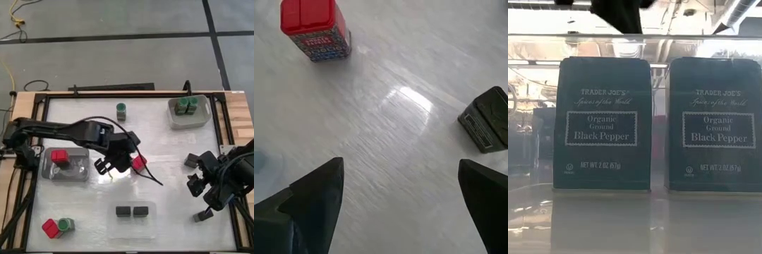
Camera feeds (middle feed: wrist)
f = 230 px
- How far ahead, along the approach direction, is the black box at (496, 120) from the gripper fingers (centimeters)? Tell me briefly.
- Roughly 10.7 cm ahead of the tips.
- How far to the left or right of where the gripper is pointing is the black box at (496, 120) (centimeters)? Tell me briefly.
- 9.7 cm to the right, approximately.
